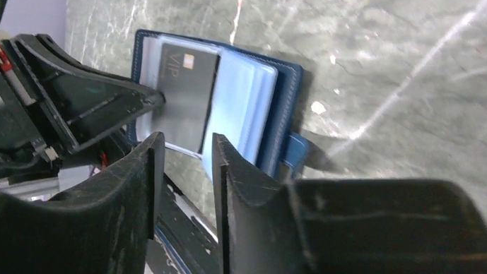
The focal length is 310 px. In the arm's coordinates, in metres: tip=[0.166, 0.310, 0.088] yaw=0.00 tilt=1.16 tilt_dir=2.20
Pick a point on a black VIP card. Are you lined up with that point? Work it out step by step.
Black VIP card: pixel (189, 65)
Going straight down, the gripper lands at: (280, 131)
Gap right in the image ≈ -0.080 m
Gap up in the image ≈ 0.046 m
Image right, in the arm's axes = (cos(yaw), sin(yaw)) = (cos(0.00), sin(0.00)) = (1.000, 0.000)
Image up, in the arm's axes = (-sin(yaw), cos(yaw)) = (0.000, 1.000)
Move = gap right × image right + gap up × image up = -0.080 × (1.000, 0.000) + 0.046 × (0.000, 1.000) = (-0.080, 0.046) m
Goal = tip + move = (0.166, 0.310) + (-0.080, 0.046) = (0.086, 0.356) m
Length of the move = √((-0.080)² + 0.046²) = 0.092 m
Lined up (within 0.02 m)? 0.092 ≥ 0.02, so no
